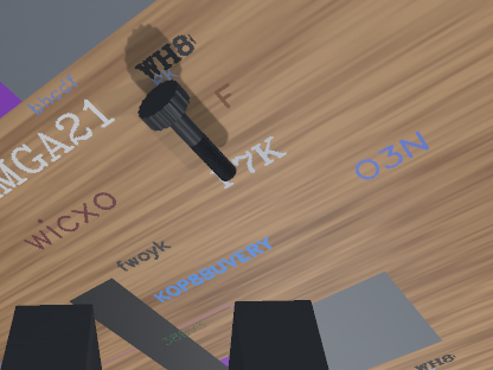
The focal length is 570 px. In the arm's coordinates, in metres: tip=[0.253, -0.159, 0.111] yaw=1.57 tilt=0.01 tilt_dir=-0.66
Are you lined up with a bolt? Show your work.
Bolt: at (170, 113)
Where the gripper would land: (163, 120)
Offset right in the image ≈ 0.002 m
Offset up in the image ≈ 0.002 m
Image right, in the arm's axes = (cos(yaw), sin(yaw)) = (cos(1.57), sin(1.57)) = (0.001, 1.000)
Image up, in the arm's axes = (-sin(yaw), cos(yaw)) = (-1.000, 0.001)
Move = offset right × image right + offset up × image up = 0.002 × (0.001, 1.000) + 0.002 × (-1.000, 0.001) = (-0.002, 0.002) m
Target = tip + move = (0.253, -0.159) + (-0.002, 0.002) = (0.251, -0.157) m
Length of the move = √((-0.002)² + 0.002²) = 0.003 m
Lined up (within 0.02 m)? 0.003 < 0.02, so yes
